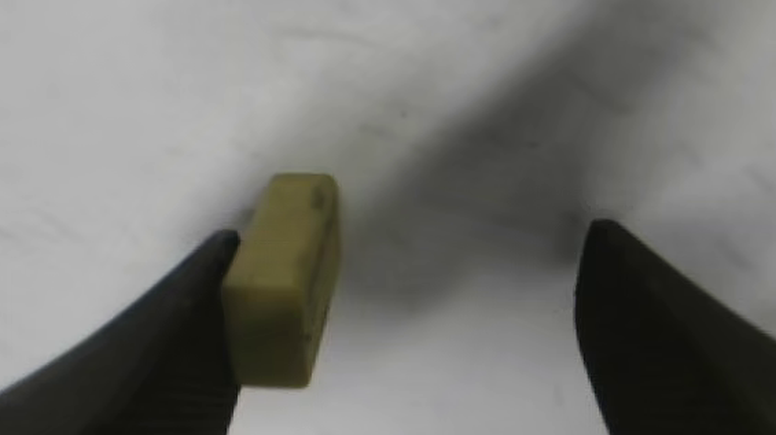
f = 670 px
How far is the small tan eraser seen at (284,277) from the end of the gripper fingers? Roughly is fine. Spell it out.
One inch
